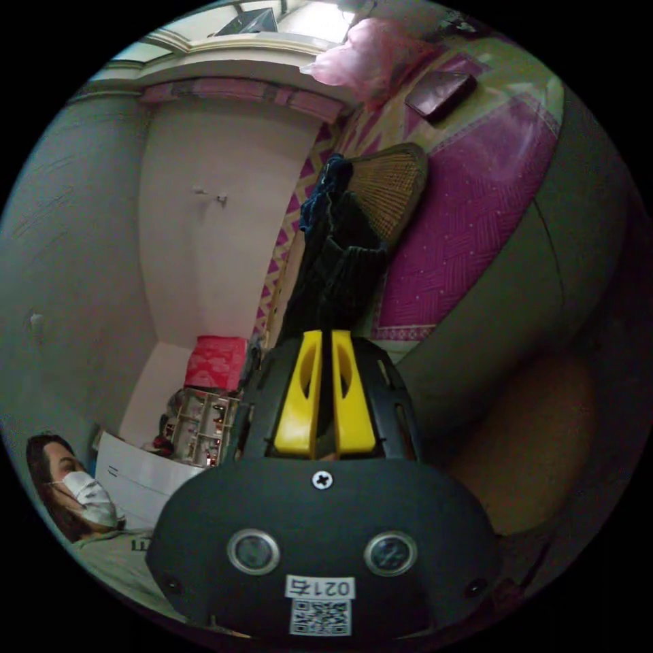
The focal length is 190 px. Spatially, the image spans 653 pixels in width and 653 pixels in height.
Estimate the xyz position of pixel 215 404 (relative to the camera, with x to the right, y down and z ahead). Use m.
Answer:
(-1.997, 1.340, 2.999)

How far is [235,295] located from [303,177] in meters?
1.940

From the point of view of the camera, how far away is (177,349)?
3.336m

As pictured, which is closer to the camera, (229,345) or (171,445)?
(171,445)

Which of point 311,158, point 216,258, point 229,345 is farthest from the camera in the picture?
point 229,345

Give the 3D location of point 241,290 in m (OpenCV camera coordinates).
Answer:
(-1.274, -0.612, 2.708)

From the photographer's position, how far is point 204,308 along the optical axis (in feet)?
9.441

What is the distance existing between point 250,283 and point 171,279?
1.369m

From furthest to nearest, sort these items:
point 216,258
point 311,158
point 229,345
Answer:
point 229,345 > point 216,258 > point 311,158

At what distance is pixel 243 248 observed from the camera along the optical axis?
224.0 cm

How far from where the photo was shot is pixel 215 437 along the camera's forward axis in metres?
2.615

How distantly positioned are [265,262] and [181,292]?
1581 millimetres

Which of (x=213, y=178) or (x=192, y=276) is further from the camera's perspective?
(x=192, y=276)

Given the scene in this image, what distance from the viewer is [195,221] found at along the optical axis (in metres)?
1.859

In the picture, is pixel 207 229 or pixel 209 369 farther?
pixel 209 369

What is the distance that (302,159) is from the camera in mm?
1536

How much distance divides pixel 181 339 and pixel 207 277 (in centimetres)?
181.1

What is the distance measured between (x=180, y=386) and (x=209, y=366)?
2.571 feet

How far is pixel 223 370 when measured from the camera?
3.088 m

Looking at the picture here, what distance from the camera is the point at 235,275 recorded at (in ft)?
8.241

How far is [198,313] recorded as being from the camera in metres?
2.941

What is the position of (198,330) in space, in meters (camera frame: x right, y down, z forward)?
(-2.475, 0.008, 3.240)

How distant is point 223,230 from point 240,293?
1.008 m
